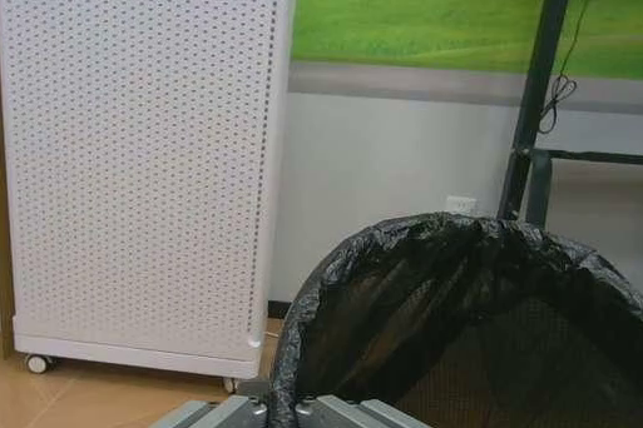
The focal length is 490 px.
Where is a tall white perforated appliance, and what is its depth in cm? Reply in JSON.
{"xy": [142, 158], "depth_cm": 98.7}
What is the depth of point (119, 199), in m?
1.02
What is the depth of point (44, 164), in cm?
101.7
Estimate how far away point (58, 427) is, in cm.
96.5
